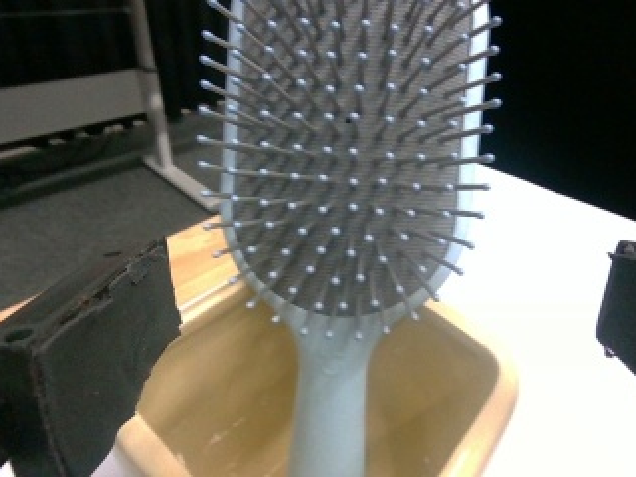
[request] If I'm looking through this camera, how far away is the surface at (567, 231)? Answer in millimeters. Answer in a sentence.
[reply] Looking through the camera, the surface at (567, 231) is about 366 millimeters away.
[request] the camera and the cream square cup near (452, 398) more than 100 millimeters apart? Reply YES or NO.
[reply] YES
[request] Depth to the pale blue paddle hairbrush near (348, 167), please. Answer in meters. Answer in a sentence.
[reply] From where the picture was taken, the pale blue paddle hairbrush near (348, 167) is about 0.096 meters away.
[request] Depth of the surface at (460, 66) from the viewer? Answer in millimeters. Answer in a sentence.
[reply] From the lens, the surface at (460, 66) is about 107 millimeters away.
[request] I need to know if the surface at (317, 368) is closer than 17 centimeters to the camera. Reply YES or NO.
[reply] YES
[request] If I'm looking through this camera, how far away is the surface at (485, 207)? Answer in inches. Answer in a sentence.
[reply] From the viewpoint of this photo, the surface at (485, 207) is 15.6 inches away.
